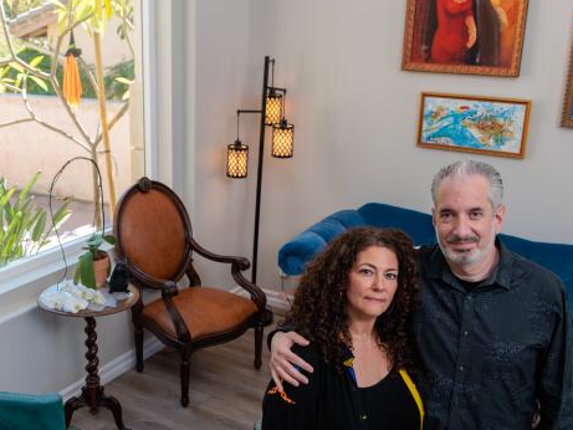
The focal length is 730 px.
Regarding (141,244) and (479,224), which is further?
(141,244)

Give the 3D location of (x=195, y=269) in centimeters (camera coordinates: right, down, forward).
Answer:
(-60, 36, 476)

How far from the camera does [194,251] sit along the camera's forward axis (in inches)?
176

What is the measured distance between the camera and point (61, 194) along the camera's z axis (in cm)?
382

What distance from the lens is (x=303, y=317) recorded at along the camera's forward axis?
1.84 metres

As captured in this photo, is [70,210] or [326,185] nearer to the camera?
[70,210]

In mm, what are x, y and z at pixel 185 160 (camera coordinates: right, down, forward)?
(-637, -342, 4570)

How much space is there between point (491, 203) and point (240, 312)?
2379mm

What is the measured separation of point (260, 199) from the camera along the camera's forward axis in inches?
200

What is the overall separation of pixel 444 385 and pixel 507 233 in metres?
2.77

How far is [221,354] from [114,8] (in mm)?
2175

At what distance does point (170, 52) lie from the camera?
4240 mm

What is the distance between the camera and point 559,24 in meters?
4.14

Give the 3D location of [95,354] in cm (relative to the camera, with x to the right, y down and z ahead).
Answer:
(-95, 70, 355)

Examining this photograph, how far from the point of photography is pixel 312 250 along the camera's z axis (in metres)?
4.10

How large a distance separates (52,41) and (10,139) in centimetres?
58

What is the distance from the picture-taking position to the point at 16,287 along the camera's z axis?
347 centimetres

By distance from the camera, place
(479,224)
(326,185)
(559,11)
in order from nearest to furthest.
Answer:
(479,224) → (559,11) → (326,185)

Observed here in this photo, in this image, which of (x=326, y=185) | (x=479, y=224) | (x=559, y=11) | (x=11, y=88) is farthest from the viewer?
(x=326, y=185)

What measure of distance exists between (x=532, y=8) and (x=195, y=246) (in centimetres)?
229

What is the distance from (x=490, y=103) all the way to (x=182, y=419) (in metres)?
2.48

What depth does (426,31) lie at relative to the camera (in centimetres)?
442

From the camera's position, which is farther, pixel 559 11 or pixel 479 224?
pixel 559 11
